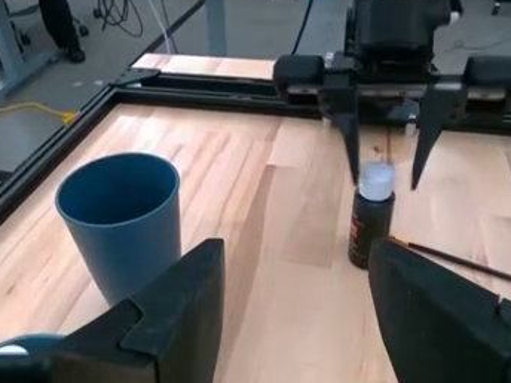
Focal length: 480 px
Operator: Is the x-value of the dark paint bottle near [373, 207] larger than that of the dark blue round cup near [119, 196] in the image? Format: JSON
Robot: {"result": "yes"}
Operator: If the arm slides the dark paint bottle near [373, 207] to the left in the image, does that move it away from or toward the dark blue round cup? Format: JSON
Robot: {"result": "toward"}
